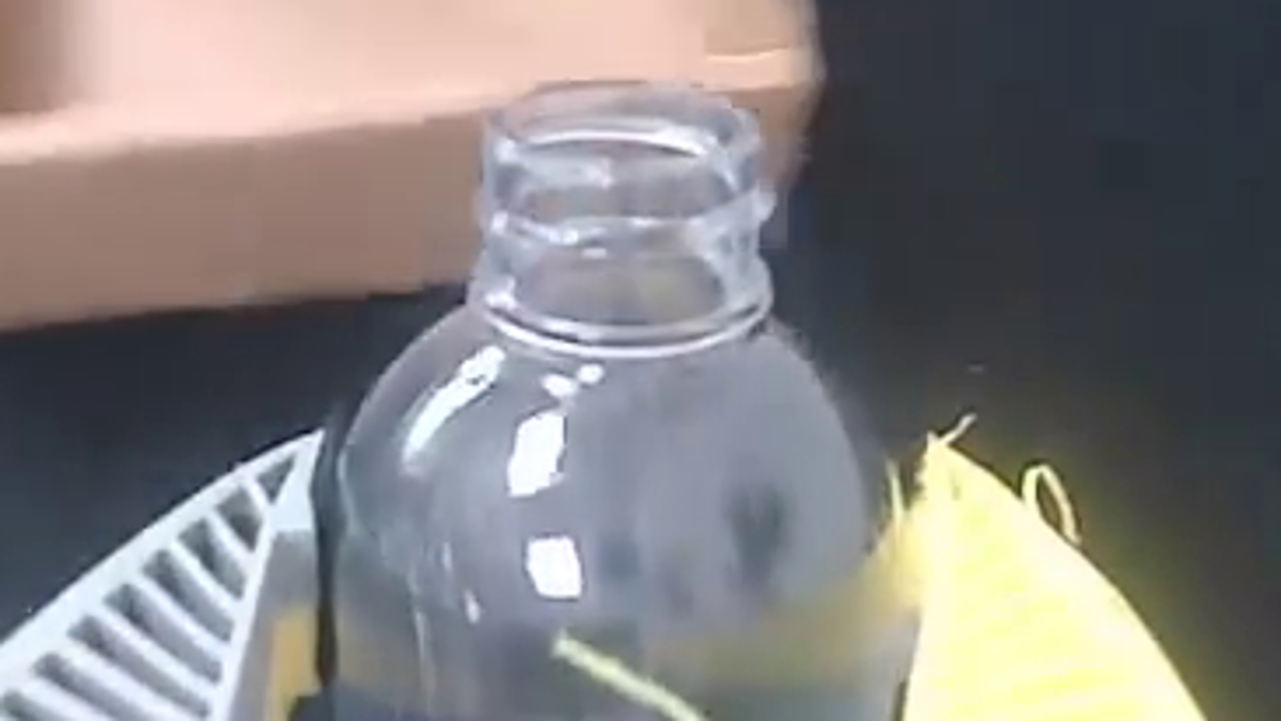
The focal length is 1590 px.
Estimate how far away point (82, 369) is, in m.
0.299
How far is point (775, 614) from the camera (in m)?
0.110
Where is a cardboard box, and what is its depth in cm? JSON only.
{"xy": [229, 176], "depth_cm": 27.6}
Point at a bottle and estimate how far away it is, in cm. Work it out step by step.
Pixel: (603, 460)
Endpoints: (334, 587), (901, 587)
Span in the image = 901 - 334 = 567 px
True span ≈ 4.2 cm
Depth = focal length × true span / span in the image = 1590 × 4.2 / 567 = 11.8 cm
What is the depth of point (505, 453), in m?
0.112
